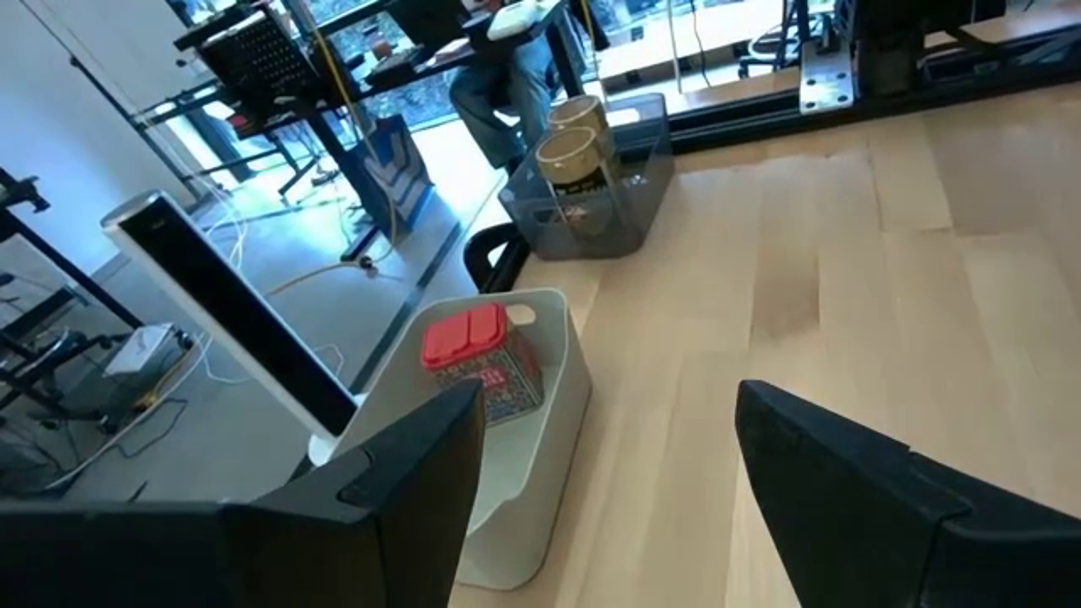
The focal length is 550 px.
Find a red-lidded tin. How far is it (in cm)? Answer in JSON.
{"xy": [475, 347], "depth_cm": 38.7}
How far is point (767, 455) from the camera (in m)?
0.09
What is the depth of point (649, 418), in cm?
38.8
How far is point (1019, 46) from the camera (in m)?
0.52
